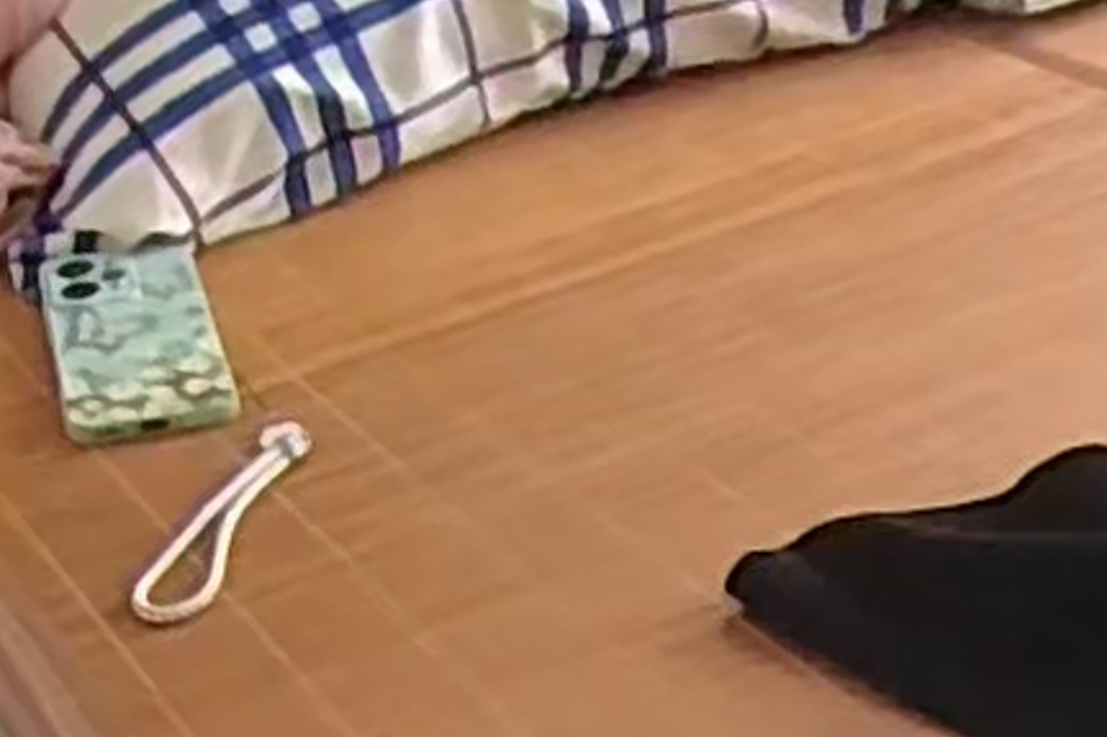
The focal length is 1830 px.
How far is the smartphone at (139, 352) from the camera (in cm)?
87.0
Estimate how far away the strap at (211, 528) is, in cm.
74.7
